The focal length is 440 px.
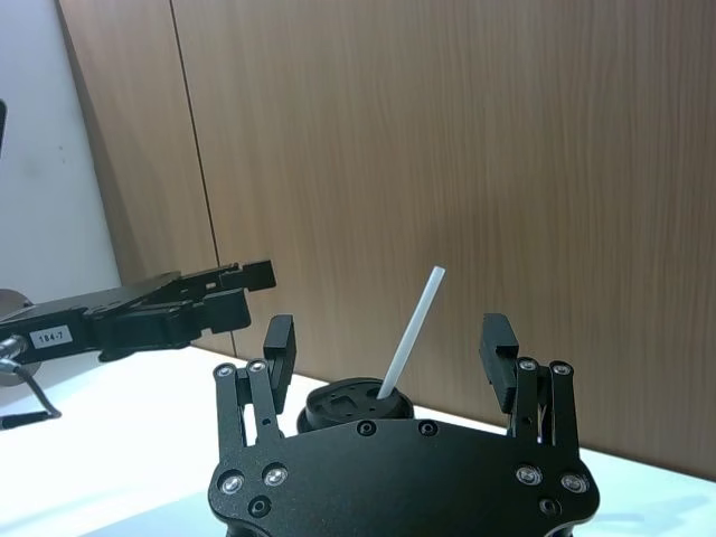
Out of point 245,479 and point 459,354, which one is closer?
point 245,479

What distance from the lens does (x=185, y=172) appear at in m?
0.751

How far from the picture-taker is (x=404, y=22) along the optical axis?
1.388 ft

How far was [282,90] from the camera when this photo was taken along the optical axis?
1.776 feet

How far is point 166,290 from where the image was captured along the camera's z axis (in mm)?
258

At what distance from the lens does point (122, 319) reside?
21.4 cm

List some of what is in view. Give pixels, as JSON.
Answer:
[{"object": "straw", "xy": [410, 332]}]

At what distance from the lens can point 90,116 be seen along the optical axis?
0.938 metres

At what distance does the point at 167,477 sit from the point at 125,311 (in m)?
0.307

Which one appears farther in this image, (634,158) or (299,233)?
(299,233)

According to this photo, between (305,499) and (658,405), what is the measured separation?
368 millimetres

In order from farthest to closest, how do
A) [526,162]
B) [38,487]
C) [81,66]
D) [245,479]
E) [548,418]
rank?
[81,66], [38,487], [526,162], [548,418], [245,479]

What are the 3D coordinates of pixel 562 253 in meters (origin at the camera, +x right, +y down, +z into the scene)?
(0.175, -0.013, 0.379)

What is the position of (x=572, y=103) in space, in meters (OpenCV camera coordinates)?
(0.171, -0.133, 0.351)

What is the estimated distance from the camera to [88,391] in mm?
697

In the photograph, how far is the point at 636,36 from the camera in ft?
1.042

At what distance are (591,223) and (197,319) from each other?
31.3 cm

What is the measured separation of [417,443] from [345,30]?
462 millimetres
